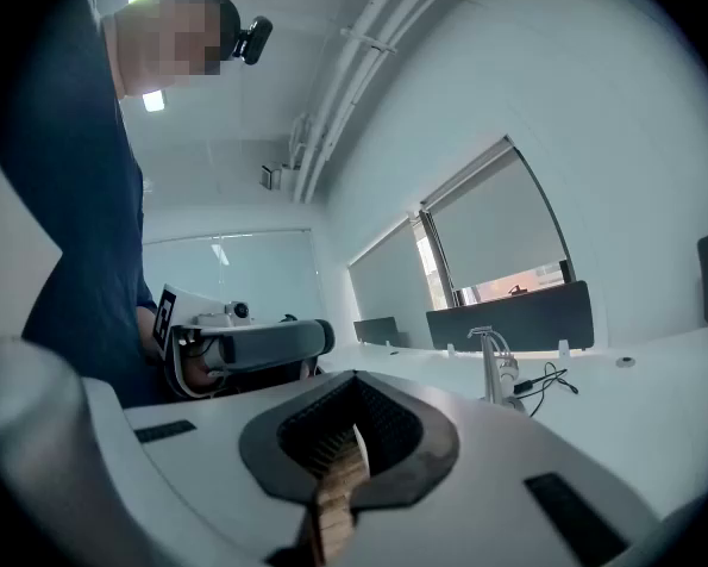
Need the closer of point column 378, row 116 and point column 208, row 225 to the camera.
point column 378, row 116
Depth of the lamp at column 494, row 361 from the viewer in metres? Digits only.
0.328
Estimate the depth separation of point column 205, row 193 relative to point column 439, row 201. Report lengths in metres. Digits only.
0.726
